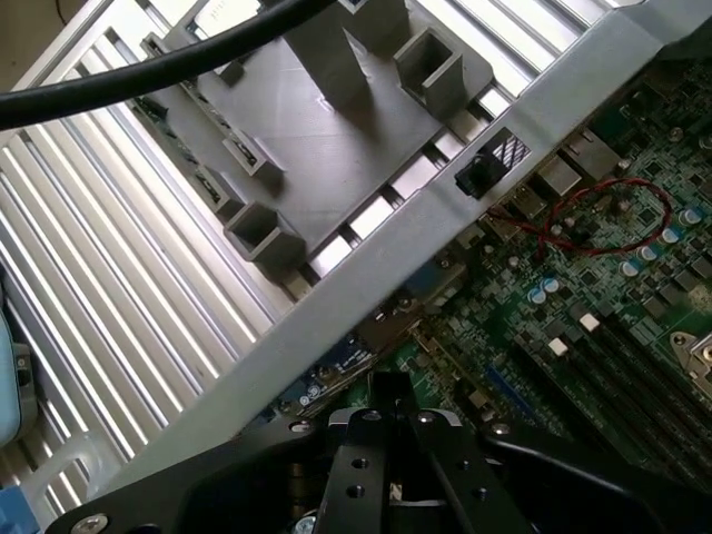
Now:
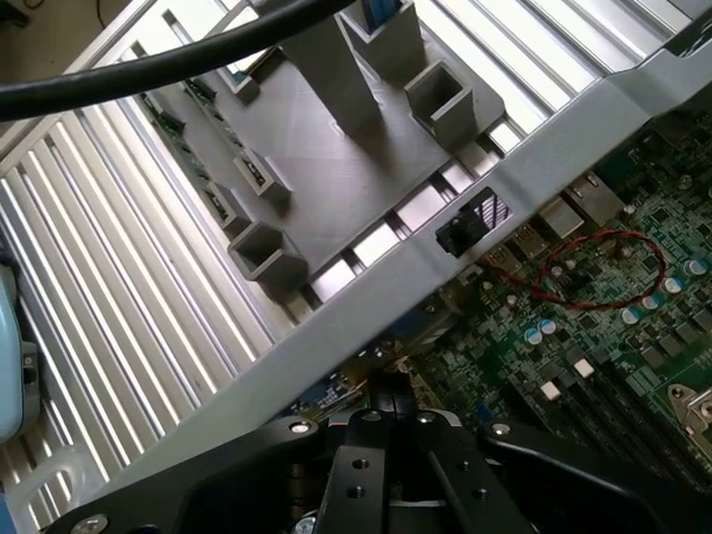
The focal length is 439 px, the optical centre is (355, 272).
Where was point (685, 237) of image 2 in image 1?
[679, 188]
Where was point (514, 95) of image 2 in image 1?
[501, 60]
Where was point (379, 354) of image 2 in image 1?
[396, 313]
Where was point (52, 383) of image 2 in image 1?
[48, 383]
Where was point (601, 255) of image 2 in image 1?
[598, 211]
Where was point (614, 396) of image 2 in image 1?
[619, 348]
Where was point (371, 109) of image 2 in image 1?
[359, 82]
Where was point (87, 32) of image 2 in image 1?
[48, 30]
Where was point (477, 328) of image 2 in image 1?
[481, 293]
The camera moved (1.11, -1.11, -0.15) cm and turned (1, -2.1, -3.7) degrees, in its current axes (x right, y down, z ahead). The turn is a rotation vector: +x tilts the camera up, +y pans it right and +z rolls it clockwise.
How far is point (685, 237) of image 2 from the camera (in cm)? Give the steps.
In image 1: (679, 188)
Lens distortion: small
Without the rotation = (679, 188) rotated by (-1, 2.1, 3.7) degrees = (708, 216)
Disparity in x = 708 - 685 = 23 px
Pixels from centre = 708 - 355 = 353 px
Depth = (focal length * move right - pixels from centre * move ahead) / disparity = (439 * 1.11 - 353 * (-0.15)) / 23 = (487.29 - (-52.95)) / 23 = 540.24 / 23 = 23.5 cm
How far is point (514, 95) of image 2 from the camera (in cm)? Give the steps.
In image 1: (501, 60)
Lens distortion: small
Without the rotation = (501, 60) rotated by (-1, 2.1, 3.7) degrees = (531, 77)
Disparity in y = 77 - 95 = -18 px
Pixels from centre = 77 - 272 = -195 px
Depth = (focal length * move down - pixels from centre * move ahead) / disparity = (439 * (-1.11) - (-195) * (-0.15)) / (-18) = (-487.29 - 29.25) / (-18) = -516.54 / (-18) = 28.7 cm
